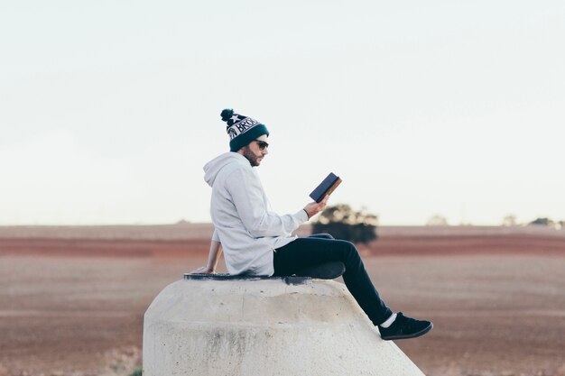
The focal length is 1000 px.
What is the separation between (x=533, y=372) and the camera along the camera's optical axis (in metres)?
19.1

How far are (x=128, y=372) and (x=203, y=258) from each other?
3192cm

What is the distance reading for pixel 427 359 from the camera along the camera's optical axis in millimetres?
20594

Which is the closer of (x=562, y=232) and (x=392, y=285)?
(x=392, y=285)

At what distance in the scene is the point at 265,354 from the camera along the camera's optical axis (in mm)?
7164

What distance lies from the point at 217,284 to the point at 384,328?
4.31 ft

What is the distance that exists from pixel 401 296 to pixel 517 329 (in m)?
9.50

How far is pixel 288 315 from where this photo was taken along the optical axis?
7.28 metres

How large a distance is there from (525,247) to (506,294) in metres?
10.8

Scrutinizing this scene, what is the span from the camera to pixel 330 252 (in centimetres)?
743

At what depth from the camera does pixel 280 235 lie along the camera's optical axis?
24.5ft

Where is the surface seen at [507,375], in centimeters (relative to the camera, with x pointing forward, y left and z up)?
(1827, -412, -343)

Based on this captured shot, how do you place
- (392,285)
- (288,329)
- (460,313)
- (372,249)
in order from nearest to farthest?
1. (288,329)
2. (460,313)
3. (392,285)
4. (372,249)

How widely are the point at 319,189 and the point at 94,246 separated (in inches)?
1804

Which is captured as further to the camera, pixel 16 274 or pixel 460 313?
pixel 16 274

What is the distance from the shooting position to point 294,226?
23.9ft

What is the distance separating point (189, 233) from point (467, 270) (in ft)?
55.4

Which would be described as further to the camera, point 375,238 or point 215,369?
point 375,238

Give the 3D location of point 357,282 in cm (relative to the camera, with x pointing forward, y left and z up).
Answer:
(747, -56, -71)

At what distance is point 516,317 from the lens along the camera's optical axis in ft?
102

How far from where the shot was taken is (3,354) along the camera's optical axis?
72.3 feet

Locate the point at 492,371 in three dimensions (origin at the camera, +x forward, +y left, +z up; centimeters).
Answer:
(1930, -405, -354)

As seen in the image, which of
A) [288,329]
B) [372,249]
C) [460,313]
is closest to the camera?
[288,329]
